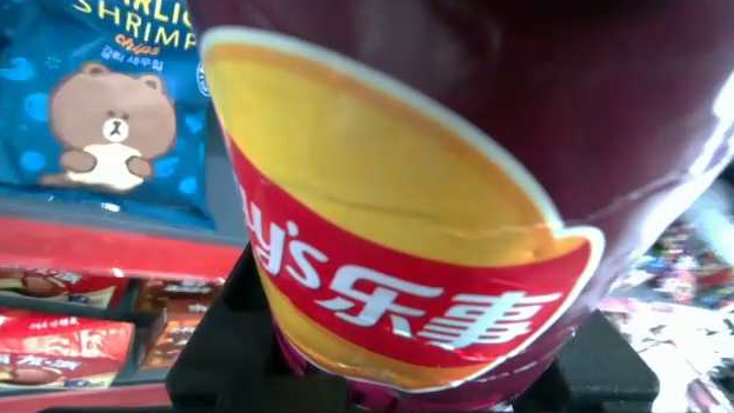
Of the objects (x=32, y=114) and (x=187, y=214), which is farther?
(x=187, y=214)

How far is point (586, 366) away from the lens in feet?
0.247

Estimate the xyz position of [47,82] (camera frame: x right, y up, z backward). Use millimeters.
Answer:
(-215, 83, -257)

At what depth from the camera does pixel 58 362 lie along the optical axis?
0.479 metres

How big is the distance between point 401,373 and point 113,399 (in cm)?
67.8

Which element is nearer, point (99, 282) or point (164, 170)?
point (164, 170)

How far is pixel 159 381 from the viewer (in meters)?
0.604

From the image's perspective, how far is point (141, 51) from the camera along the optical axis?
285 millimetres

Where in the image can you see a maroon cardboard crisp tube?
(435, 172)

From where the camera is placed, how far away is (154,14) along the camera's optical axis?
29.3 cm

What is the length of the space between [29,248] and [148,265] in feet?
0.267

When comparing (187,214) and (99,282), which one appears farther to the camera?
(99,282)

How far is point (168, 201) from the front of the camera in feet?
1.089

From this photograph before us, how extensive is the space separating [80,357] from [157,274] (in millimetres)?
259

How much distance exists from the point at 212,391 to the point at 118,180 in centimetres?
28.7

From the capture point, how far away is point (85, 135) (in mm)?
273

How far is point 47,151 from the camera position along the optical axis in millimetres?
268

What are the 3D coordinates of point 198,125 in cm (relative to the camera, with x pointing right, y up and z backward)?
(-14.3, 6.9, -32.4)
